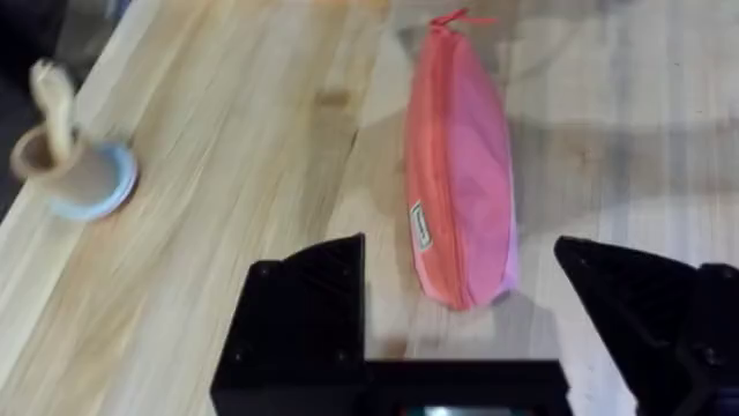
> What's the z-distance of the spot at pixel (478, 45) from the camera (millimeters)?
439
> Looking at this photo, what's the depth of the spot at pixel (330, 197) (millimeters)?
389
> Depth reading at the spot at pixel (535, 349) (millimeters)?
326
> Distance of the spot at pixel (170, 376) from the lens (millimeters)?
343
